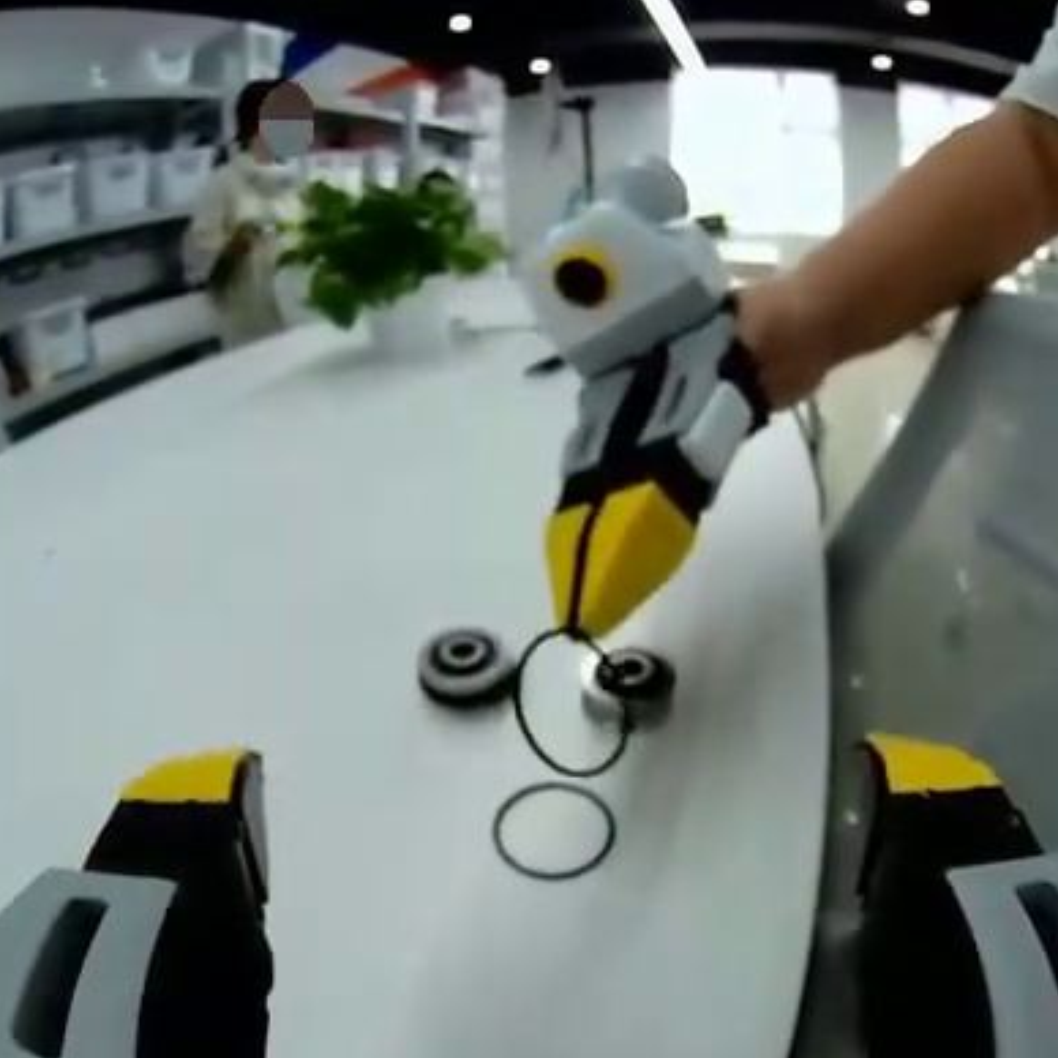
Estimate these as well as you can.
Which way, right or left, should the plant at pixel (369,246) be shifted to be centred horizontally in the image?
right
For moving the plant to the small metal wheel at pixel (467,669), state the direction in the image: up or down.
down
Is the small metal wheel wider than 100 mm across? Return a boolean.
false
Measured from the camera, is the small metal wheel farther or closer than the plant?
closer
